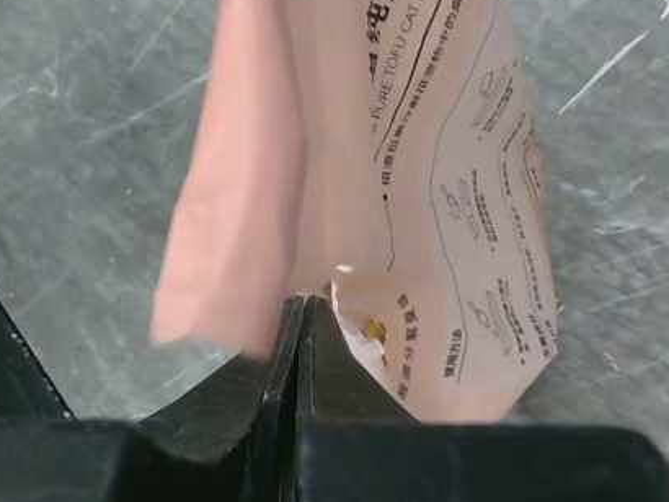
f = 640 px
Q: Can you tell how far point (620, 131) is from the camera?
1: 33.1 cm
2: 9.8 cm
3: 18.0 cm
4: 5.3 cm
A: 1
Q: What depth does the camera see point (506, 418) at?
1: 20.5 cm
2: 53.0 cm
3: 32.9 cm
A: 3
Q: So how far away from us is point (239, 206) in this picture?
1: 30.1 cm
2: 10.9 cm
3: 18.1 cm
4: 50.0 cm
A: 2
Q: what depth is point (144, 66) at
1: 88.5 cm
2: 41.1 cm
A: 2
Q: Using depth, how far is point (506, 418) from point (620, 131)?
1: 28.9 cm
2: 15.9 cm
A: 2
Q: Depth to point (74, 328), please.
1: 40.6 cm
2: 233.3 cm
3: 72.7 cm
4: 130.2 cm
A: 1
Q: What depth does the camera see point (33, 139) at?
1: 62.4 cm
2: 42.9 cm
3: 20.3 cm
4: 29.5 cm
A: 2
